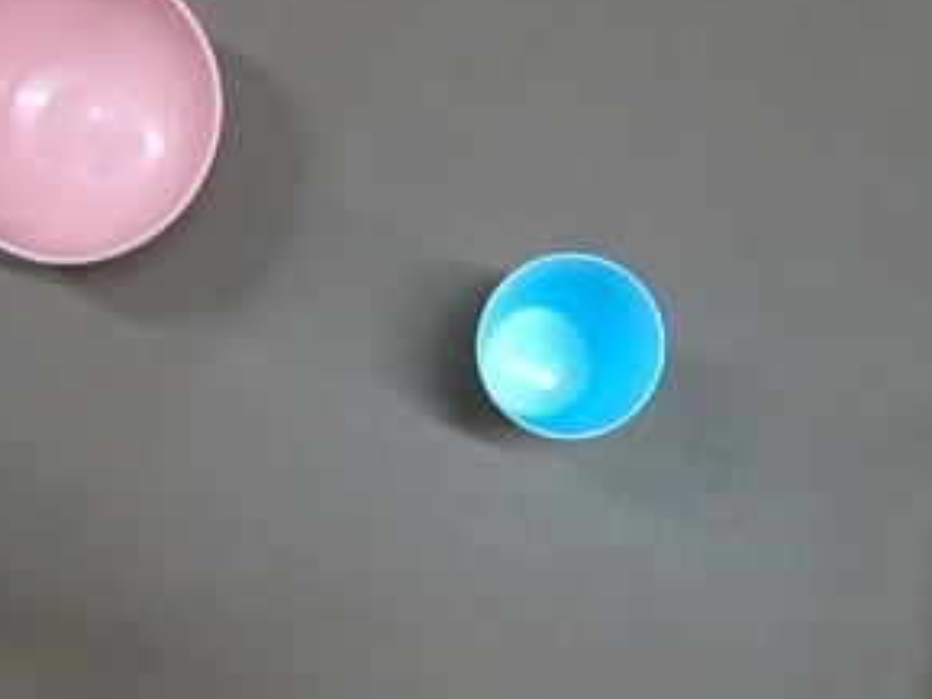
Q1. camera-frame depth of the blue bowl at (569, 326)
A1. About 58.3 centimeters from the camera.

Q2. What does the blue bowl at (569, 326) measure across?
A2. Somewhere near 8.8 centimeters.

